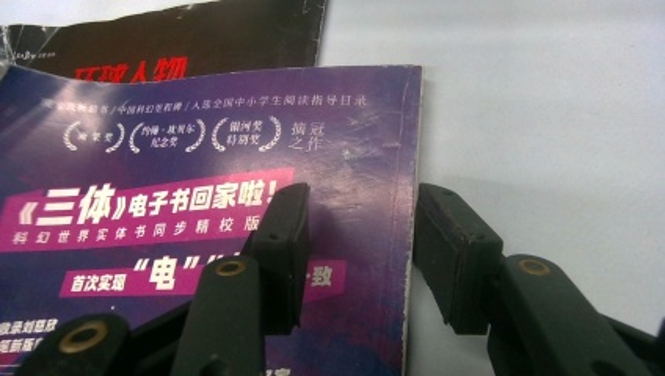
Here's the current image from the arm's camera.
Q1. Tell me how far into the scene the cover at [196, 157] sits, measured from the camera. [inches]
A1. 5 in

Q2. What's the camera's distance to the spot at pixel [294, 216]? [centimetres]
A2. 8 cm

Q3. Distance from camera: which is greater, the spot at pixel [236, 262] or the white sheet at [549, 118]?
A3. the white sheet at [549, 118]

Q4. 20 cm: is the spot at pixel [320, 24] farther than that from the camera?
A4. no

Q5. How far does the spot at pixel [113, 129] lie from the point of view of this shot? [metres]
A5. 0.15 m

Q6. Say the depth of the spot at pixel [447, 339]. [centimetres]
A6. 10 cm

